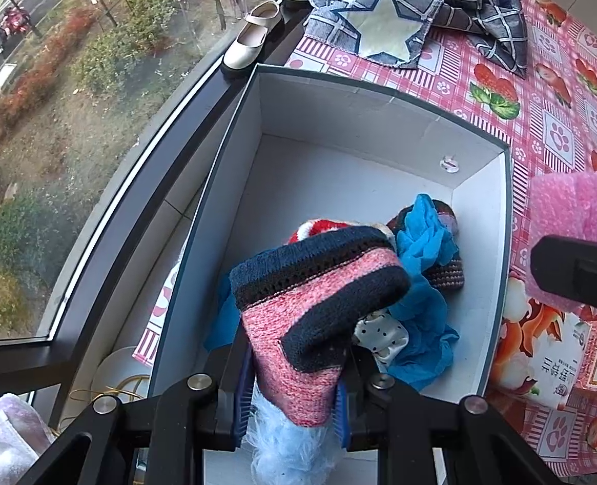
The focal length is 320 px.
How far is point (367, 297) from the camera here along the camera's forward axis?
8.4 cm

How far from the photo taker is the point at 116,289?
666 millimetres

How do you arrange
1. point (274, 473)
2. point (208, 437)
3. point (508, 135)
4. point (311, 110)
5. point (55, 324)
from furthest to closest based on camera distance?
point (55, 324) → point (508, 135) → point (311, 110) → point (274, 473) → point (208, 437)

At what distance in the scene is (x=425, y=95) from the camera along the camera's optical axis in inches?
12.27

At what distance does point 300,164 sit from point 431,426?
9.80 inches

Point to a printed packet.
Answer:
(548, 365)

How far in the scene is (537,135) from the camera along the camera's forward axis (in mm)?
313

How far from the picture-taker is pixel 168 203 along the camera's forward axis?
0.731m

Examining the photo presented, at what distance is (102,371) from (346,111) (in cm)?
86.0

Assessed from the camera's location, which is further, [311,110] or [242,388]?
[311,110]

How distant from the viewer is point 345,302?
0.272 ft

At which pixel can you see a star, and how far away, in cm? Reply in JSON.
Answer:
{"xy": [399, 11], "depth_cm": 29.6}

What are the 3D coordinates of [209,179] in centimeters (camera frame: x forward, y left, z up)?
(17.4, 5.1, 3.7)

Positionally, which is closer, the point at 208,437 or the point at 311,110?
the point at 208,437

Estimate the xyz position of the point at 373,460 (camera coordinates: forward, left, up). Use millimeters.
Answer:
(234, -71, -200)

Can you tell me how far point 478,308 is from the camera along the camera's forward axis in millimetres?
197

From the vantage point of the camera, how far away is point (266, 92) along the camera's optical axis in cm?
22.1

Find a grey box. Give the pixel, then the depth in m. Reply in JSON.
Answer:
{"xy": [499, 262], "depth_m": 0.187}

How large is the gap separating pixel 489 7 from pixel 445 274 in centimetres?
39.5

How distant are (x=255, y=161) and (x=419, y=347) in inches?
8.25
